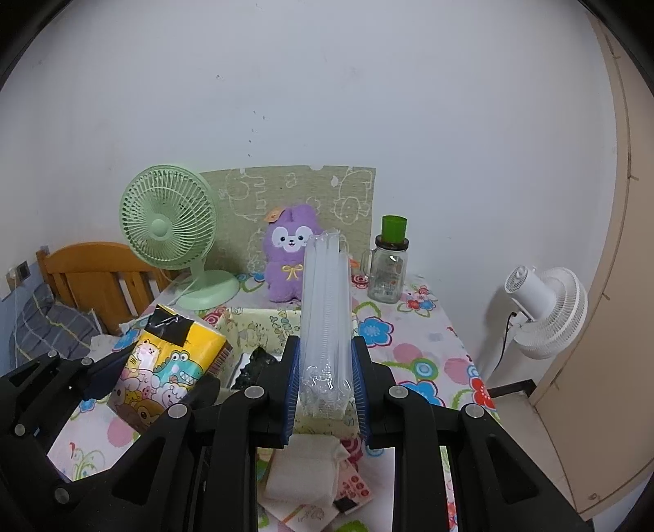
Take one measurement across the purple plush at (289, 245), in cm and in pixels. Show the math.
Physical size ≈ 23.9 cm
Edges: (272, 300), (303, 203)
Size in pixels = √((303 − 272)² + (300 − 203)²) = 102 px
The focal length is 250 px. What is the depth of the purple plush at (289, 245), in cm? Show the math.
Distance = focal length × physical size / size in pixels = 250 × 23.9 / 102 = 58.6 cm
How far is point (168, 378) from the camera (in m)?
0.10
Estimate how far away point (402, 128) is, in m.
0.50
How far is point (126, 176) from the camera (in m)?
0.53
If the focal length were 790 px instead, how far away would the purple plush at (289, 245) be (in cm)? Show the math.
Distance = focal length × physical size / size in pixels = 790 × 23.9 / 102 = 185.1 cm
